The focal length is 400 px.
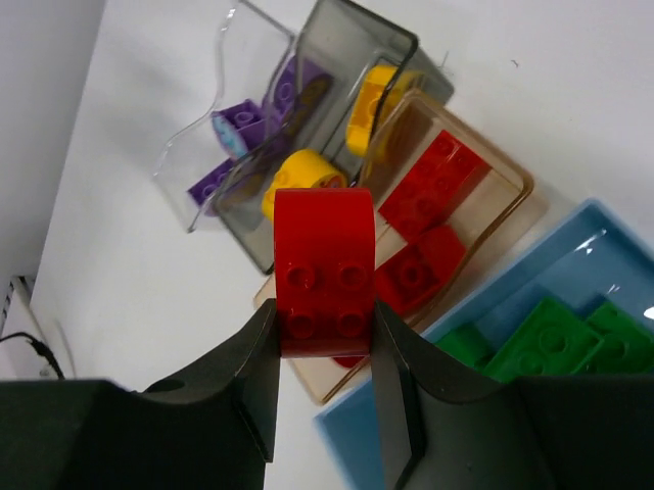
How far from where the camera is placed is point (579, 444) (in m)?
0.031

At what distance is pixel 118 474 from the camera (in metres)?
0.039

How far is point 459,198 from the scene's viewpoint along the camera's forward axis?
23.5 centimetres

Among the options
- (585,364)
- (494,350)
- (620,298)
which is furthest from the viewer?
(494,350)

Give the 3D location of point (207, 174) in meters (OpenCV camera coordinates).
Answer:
(-0.113, -0.068, 0.360)

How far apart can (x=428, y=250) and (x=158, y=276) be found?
0.329 m

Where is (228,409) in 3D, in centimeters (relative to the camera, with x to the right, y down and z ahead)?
(-1.7, 2.6, 6.6)

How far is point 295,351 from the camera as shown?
0.131 m

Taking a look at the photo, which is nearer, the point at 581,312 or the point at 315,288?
the point at 315,288

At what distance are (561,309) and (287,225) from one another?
0.135 metres

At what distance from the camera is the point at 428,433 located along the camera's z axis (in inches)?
2.43

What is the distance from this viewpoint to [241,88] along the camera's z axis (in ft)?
1.226

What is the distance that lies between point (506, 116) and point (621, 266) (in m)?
0.102

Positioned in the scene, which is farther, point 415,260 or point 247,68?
point 247,68

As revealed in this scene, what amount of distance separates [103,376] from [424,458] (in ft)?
1.841

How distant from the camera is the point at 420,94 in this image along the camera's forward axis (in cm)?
19.6

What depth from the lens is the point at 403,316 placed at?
0.782 ft
